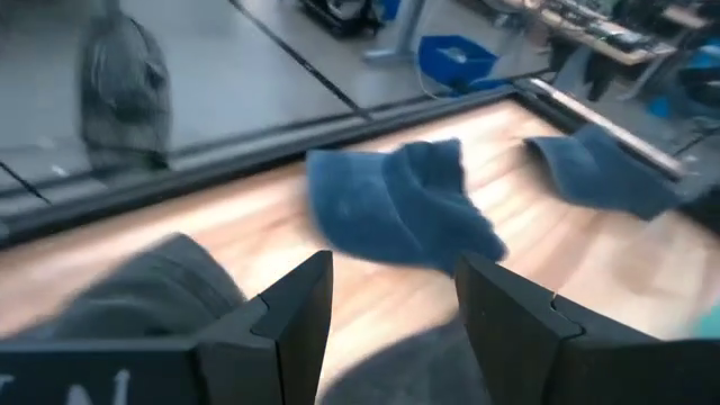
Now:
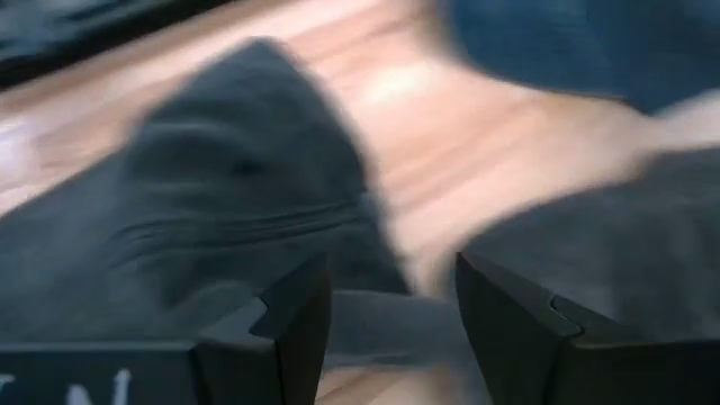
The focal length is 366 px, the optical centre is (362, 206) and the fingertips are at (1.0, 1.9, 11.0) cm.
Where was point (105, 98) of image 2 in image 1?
[30, 281]
